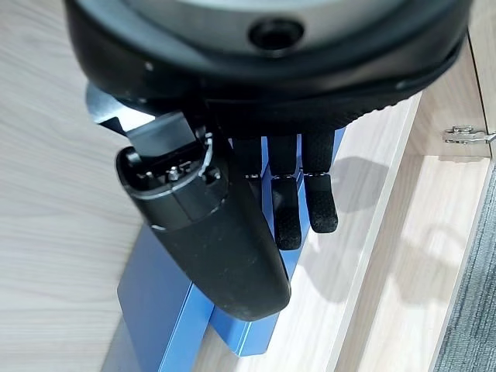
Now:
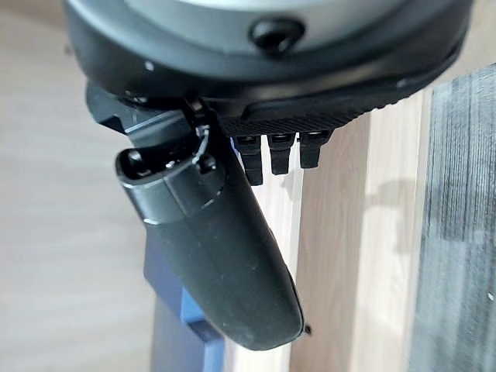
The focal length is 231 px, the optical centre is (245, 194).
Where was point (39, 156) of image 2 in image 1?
[25, 103]
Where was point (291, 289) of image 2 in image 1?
on the gripper
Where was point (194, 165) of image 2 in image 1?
moved
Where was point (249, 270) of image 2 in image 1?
on the gripper
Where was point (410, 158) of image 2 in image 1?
[461, 232]
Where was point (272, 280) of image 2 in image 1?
on the gripper
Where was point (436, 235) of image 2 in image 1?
[468, 330]
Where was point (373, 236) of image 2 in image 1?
[396, 312]
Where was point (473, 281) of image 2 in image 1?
out of view
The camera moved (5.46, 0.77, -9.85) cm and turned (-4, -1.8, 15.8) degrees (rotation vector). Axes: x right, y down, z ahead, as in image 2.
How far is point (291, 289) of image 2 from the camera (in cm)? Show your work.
In image 1: it moves with the camera, so can't triangulate
Depth by eye ~ 9.8 cm
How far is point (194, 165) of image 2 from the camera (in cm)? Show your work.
In image 1: it moved, so can't triangulate
Depth by eye ~ 6.2 cm
